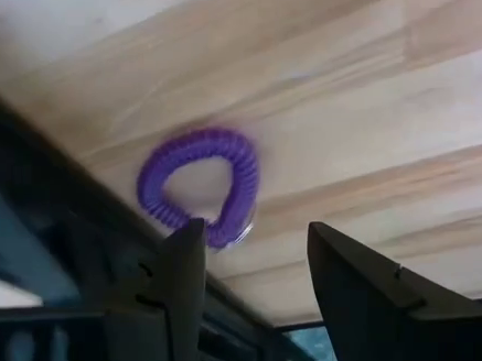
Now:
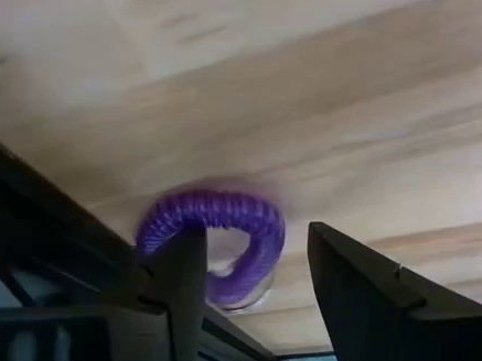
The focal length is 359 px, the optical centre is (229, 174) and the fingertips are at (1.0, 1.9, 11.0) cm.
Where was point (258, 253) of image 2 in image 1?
[238, 194]
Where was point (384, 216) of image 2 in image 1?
[334, 154]
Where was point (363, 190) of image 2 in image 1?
[308, 128]
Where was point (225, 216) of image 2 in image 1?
[206, 156]
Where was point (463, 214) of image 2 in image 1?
[401, 151]
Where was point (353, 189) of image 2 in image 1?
[299, 127]
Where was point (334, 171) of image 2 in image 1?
[277, 109]
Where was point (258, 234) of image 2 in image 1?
[237, 174]
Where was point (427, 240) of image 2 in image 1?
[380, 182]
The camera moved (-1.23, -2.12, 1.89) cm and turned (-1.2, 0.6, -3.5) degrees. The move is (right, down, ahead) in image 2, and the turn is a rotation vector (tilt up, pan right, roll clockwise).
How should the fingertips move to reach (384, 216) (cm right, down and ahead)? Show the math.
Match in image 1: (334, 154)
Lens distortion: small
Without the rotation = (334, 154) rotated by (1.2, -0.6, 3.5) degrees = (331, 153)
Shift in y = 153 − 216 = -63 px
Pixels from centre = 153 − 174 = -21 px
Depth = (focal length × move down − pixels from centre × move ahead) / shift = (359 × (-2.12) − (-21) × 1.89) / (-63) = (-761.08 − (-39.69)) / (-63) = -721.39 / (-63) = 11.5 cm
Right of the camera = (x − centre x) × depth / focal length = (384 − 229) × 11.5 / 359 = 5.0 cm
Down from the camera = (y − centre y) × depth / focal length = (216 − 174) × 11.5 / 359 = 1.3 cm
From the fingertips = (right, down, depth) − fingertips = (5.0, 1.3, 11.5) − (1.0, 1.9, 11.0) = (4.0, -0.6, 0.5) cm
Between the fingers? maybe
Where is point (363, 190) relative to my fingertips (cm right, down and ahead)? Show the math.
Match in image 1: (308, 128)
Lens distortion: small
Without the rotation = (308, 128) rotated by (1.2, -0.6, 3.5) degrees = (307, 125)
Shift in y = 125 − 190 = -65 px
Pixels from centre = 125 − 174 = -49 px
Depth = (focal length × move down − pixels from centre × move ahead) / shift = (359 × (-2.12) − (-49) × 1.89) / (-65) = (-761.08 − (-92.61)) / (-65) = -668.47 / (-65) = 10.3 cm
Right of the camera = (x − centre x) × depth / focal length = (363 − 229) × 10.3 / 359 = 3.8 cm
Down from the camera = (y − centre y) × depth / focal length = (190 − 174) × 10.3 / 359 = 0.5 cm
From the fingertips = (right, down, depth) − fingertips = (3.8, 0.5, 10.3) − (1.0, 1.9, 11.0) = (2.8, -1.4, -0.7) cm
Between the fingers? maybe
